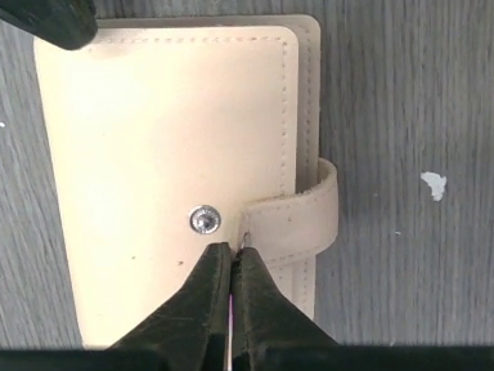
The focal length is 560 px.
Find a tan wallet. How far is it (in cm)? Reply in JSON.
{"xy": [180, 103], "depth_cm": 14.2}
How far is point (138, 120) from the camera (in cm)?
14.4
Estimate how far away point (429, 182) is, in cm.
17.3
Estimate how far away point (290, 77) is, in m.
0.140
